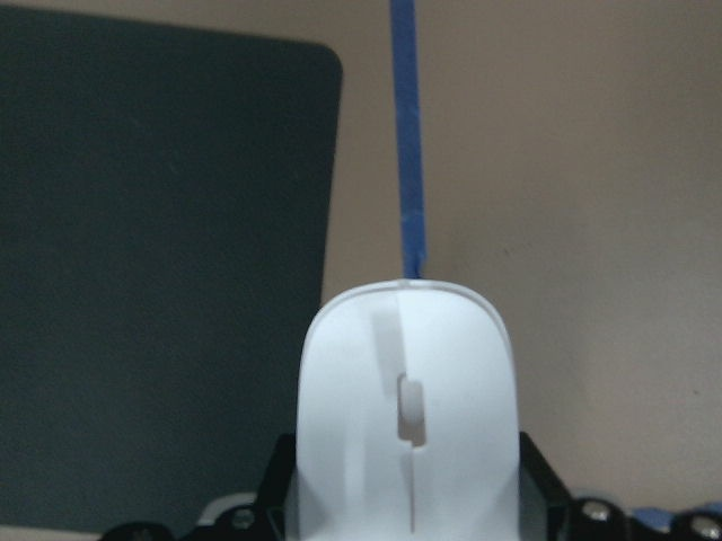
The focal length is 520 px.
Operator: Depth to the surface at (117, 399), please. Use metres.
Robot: 0.213 metres
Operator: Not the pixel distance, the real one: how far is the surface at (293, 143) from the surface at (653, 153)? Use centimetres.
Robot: 15.3 centimetres
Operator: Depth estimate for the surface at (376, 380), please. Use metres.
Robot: 0.133 metres
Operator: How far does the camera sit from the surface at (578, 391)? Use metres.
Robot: 0.224 metres
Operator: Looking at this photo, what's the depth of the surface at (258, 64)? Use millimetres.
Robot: 212 millimetres
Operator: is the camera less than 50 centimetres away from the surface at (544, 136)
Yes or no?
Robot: Yes
